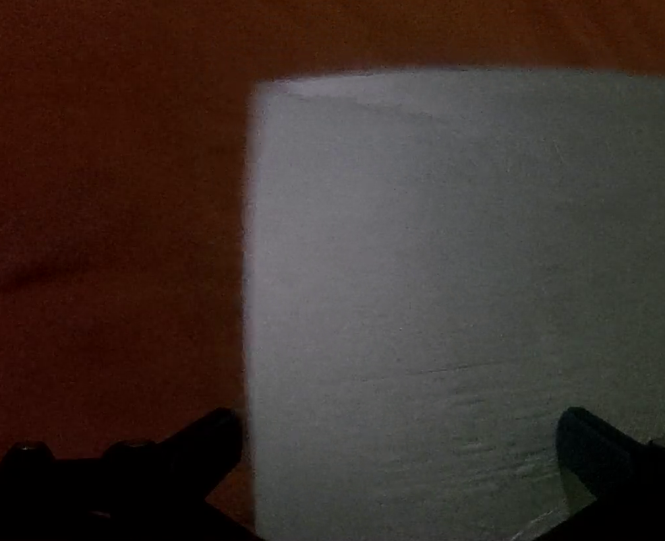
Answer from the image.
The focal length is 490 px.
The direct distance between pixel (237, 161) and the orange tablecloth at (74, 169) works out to 5.8 in.
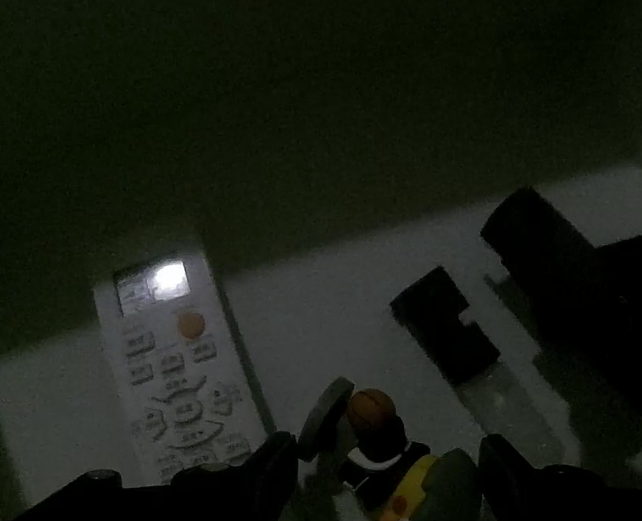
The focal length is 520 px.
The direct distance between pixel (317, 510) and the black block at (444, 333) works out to 3.5 in.
